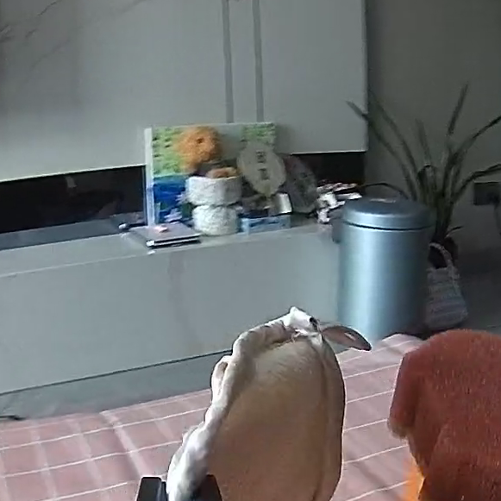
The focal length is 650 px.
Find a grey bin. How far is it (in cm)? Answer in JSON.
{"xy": [385, 235], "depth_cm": 153.6}
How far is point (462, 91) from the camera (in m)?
2.041
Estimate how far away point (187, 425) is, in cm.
56.3
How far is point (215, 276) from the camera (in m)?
1.625
